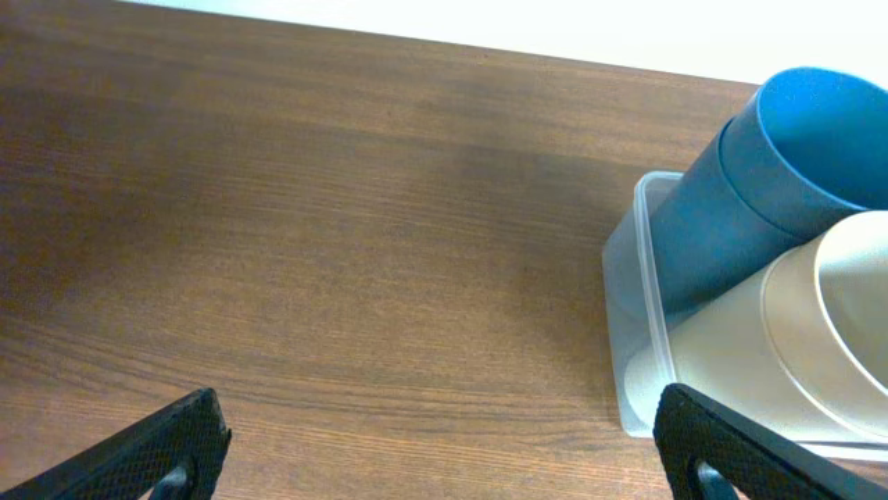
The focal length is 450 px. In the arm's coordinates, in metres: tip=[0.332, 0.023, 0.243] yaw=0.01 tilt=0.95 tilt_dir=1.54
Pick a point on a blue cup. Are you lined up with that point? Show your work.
Blue cup: pixel (806, 136)
Spot straight below the gripper: (419, 467)
Offset right in the picture ~ 0.214 m
Offset up in the picture ~ 0.165 m
Picture right, in the arm's axes = (cos(yaw), sin(yaw)) = (cos(0.01), sin(0.01)) = (1.000, 0.010)
Picture up, in the arm's axes = (-sin(yaw), cos(yaw)) = (-0.010, 1.000)
Move = offset right * picture right + offset up * picture up = 0.214 * (1.000, 0.010) + 0.165 * (-0.010, 1.000) = (0.212, 0.167) m
Goal = tip + move = (0.332, 0.023) + (0.212, 0.167) = (0.544, 0.190) m
Length of the move = sqrt(0.212**2 + 0.167**2) = 0.270 m
Lined up (within 0.02 m)? 0.270 >= 0.02, so no
